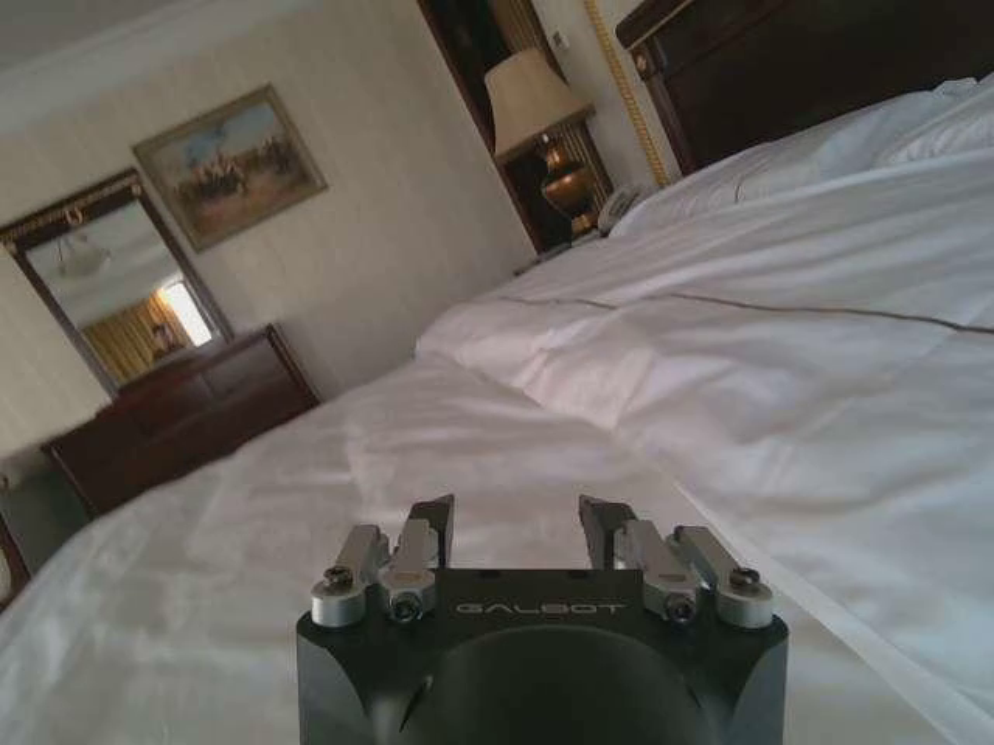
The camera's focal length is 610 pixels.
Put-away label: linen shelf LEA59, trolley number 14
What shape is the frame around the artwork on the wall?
Rectangular
distance from camera to the bedside lamp at (536,101)? Answer in a sentence.
The z-distance from the camera to the bedside lamp at (536,101) is 2.28 m.
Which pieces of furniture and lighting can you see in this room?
I can see a bed with a dark headboard, a dark wooden dresser with a mirror above it, and a lamp with a cream shade.
Tell me if the framed painting at (230,148) would slide into a 2 m opening without touching the sides.
Yes
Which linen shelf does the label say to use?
The label says to use linen shelf LEA59.
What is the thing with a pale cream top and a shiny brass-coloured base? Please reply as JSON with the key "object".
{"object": "lamp"}
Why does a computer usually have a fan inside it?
A fan moves air over the hot parts, such as the processor, to keep them from overheating.
